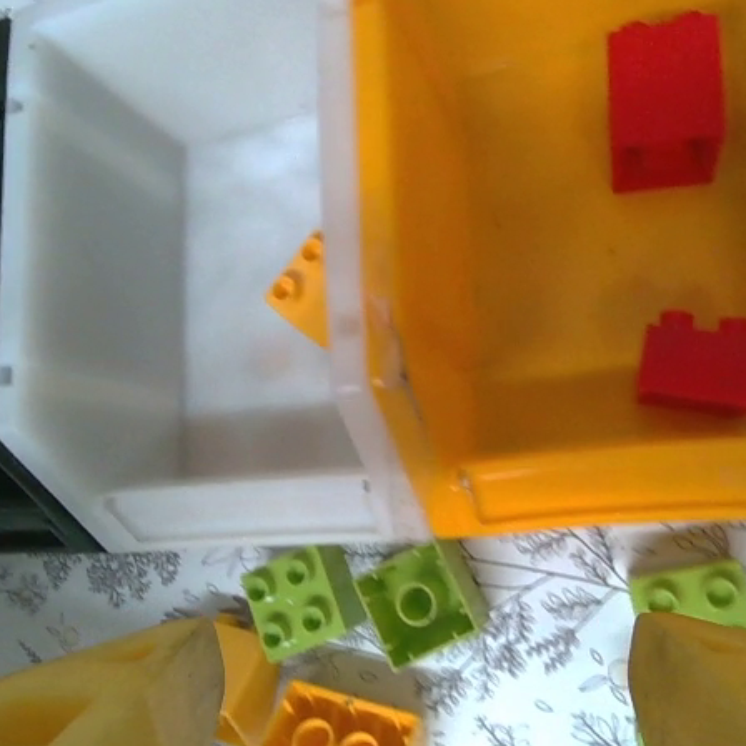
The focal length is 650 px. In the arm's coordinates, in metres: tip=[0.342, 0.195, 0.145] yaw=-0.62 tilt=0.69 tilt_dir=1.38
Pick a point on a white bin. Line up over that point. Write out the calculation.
White bin: pixel (215, 502)
Where the gripper would land: (550, 572)
Gap right in the picture ≈ -0.098 m
Gap up in the picture ≈ 0.024 m
Picture right, in the arm's axes = (cos(yaw), sin(yaw)) = (cos(-0.62), sin(-0.62)) = (0.814, -0.581)
Picture up, in the arm's axes = (-sin(yaw), cos(yaw)) = (0.581, 0.814)
Move = gap right · picture right + gap up · picture up = -0.098 · (0.814, -0.581) + 0.024 · (0.581, 0.814) = (-0.066, 0.076) m
Target = tip + move = (0.342, 0.195) + (-0.066, 0.076) = (0.276, 0.271) m
Distance to move = √((-0.066)² + 0.076²) = 0.101 m
Lined up before moving (within 0.02 m)? 0.101 ≥ 0.02, so no
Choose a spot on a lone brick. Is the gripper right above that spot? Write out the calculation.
Lone brick: pixel (300, 288)
Where the gripper would land: (550, 572)
Gap right in the picture ≈ -0.074 m
Gap up in the picture ≈ 0.096 m
Picture right, in the arm's axes = (cos(yaw), sin(yaw)) = (cos(-0.62), sin(-0.62)) = (0.814, -0.581)
Picture up, in the arm's axes = (-sin(yaw), cos(yaw)) = (0.581, 0.814)
Move = gap right · picture right + gap up · picture up = -0.074 · (0.814, -0.581) + 0.096 · (0.581, 0.814) = (-0.004, 0.121) m
Target = tip + move = (0.342, 0.195) + (-0.004, 0.121) = (0.338, 0.316) m
Distance to move = √((-0.004)² + 0.121²) = 0.121 m
Lined up (within 0.02 m)? 0.121 ≥ 0.02, so no
